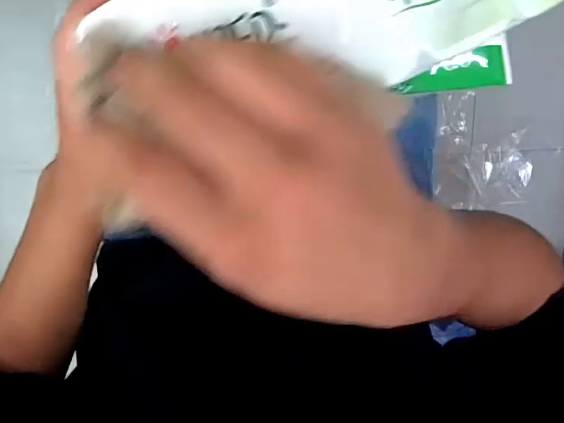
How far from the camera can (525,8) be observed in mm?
225

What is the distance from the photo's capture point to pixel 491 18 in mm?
223

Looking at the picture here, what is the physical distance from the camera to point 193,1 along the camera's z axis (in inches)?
7.59

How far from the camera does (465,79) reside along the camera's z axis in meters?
0.375

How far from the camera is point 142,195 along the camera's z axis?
0.158 metres

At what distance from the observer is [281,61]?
0.163 meters
